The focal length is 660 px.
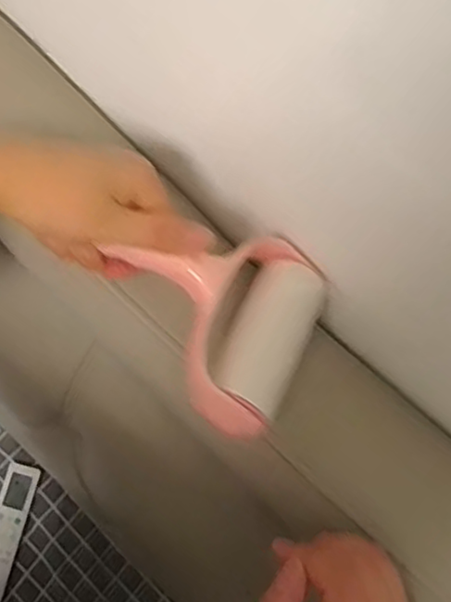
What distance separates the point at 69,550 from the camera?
0.983m

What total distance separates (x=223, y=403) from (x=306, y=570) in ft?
0.312

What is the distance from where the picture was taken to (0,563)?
37.45 inches

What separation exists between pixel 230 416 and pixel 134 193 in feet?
0.442

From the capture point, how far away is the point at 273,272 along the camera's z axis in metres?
0.425

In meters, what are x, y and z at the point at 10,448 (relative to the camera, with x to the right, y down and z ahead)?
(-0.338, 0.232, 1.017)

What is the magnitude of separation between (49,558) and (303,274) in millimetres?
755

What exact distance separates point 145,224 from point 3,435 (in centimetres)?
77.0

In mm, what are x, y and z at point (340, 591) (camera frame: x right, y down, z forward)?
(56, 145, 350)

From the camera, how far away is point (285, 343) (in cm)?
40.4

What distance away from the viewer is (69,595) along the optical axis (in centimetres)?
97.1

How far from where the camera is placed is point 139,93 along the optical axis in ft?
4.041

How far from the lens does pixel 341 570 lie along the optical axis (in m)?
0.358

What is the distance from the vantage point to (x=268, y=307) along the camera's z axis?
40.7 cm

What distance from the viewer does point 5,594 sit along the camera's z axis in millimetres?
938

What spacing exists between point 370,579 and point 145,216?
0.221 meters

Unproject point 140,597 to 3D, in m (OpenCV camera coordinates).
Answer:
(-0.128, 0.438, 0.990)
